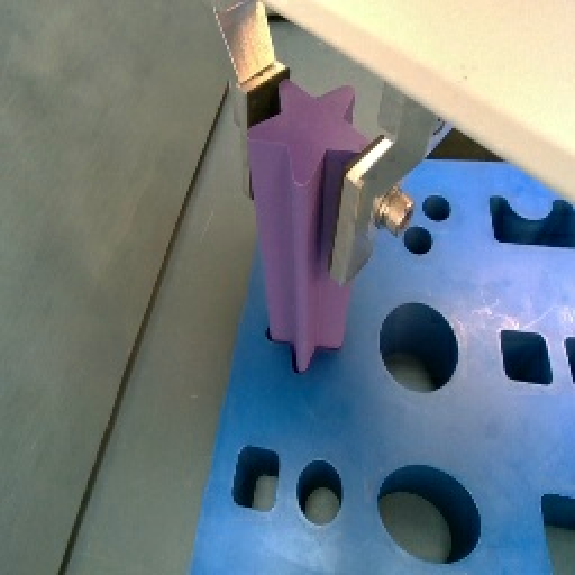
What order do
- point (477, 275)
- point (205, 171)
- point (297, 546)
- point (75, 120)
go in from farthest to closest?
point (205, 171)
point (75, 120)
point (477, 275)
point (297, 546)

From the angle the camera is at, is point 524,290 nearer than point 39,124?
Yes

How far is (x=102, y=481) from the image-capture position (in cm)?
23.8

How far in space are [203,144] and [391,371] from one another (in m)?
0.255

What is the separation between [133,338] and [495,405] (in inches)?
9.69

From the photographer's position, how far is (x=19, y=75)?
261mm

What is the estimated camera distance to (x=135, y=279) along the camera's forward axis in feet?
0.941

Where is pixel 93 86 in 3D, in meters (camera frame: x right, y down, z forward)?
(-0.160, -0.131, 0.298)

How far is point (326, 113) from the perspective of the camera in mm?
126

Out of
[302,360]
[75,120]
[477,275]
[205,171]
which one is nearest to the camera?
[302,360]

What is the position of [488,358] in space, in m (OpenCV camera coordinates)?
(0.114, 0.028, 0.191)

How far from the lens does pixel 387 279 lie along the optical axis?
220 mm

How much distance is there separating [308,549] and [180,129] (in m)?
0.306

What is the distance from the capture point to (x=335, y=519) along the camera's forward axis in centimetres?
16.7

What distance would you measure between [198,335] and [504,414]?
0.206 metres

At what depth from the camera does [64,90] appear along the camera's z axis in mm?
280

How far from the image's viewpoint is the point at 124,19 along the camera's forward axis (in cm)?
33.5

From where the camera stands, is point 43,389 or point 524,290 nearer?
point 524,290

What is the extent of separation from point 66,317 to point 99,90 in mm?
154

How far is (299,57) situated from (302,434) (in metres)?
0.369

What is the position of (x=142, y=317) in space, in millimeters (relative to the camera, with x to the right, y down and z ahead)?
(-112, 17, 285)

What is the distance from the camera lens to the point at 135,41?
338 mm
